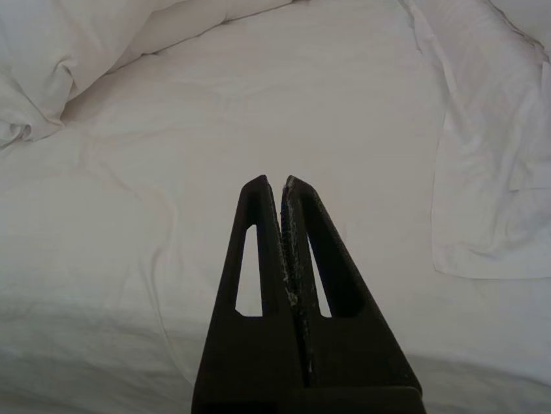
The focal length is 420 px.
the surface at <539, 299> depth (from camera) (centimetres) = 40.0
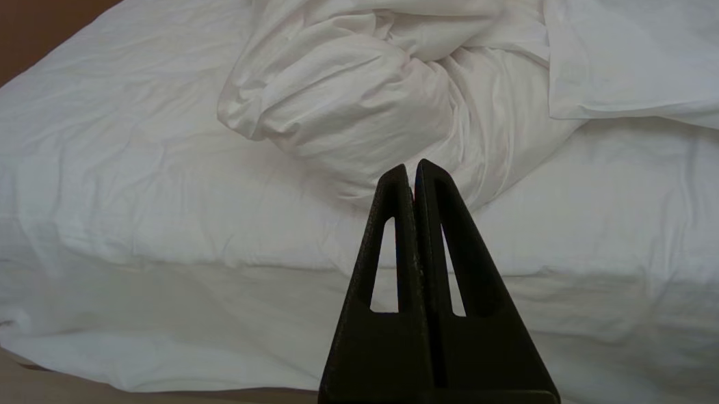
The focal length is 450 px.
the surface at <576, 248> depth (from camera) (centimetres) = 42.6
